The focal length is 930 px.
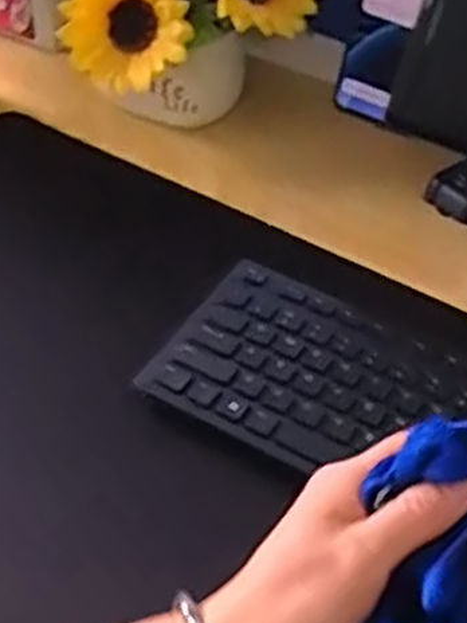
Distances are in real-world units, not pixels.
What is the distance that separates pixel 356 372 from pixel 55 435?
0.281 meters

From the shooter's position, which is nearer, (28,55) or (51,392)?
(51,392)

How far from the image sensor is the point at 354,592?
35.1 cm

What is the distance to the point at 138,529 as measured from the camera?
2.468ft

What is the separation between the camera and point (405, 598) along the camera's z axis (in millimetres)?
349

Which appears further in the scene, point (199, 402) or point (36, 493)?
point (36, 493)

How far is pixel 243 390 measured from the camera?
52.9cm

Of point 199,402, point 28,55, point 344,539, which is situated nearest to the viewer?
point 344,539

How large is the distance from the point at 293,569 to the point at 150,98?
47.8cm

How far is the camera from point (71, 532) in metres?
0.731

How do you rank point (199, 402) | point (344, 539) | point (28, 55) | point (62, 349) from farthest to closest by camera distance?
point (28, 55), point (62, 349), point (199, 402), point (344, 539)

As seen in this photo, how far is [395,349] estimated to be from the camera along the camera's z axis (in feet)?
1.827

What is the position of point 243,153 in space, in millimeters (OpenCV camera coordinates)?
(8, -125, 751)

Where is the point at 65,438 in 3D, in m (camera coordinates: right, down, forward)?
(-0.133, 0.100, 0.720)

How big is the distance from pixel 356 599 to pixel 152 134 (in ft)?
1.603

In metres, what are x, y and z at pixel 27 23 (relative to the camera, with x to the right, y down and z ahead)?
(-0.179, -0.249, 0.818)

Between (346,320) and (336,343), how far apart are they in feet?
0.075

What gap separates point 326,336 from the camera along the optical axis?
0.561m

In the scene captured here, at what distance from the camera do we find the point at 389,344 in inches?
22.03

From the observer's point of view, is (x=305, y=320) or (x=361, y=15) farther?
(x=361, y=15)

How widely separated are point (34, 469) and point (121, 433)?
0.245 feet

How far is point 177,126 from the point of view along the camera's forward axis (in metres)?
0.749

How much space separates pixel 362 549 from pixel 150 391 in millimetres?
212
